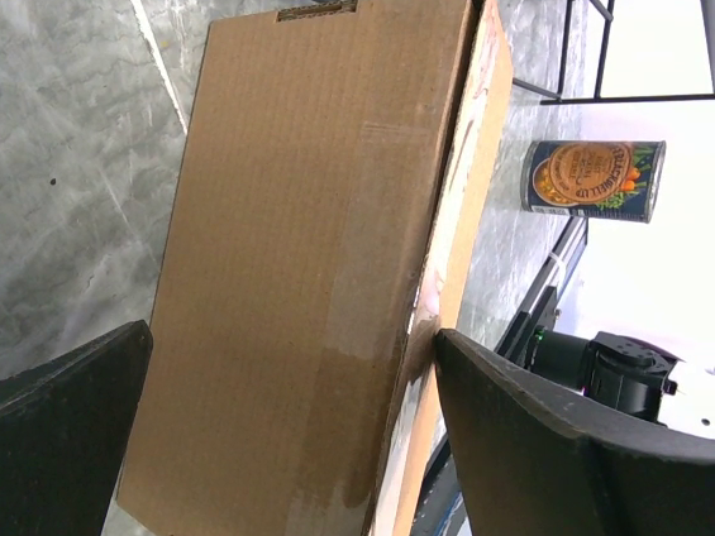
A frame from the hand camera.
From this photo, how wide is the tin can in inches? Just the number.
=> 2.7
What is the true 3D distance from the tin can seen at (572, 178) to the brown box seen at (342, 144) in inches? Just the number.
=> 15.7
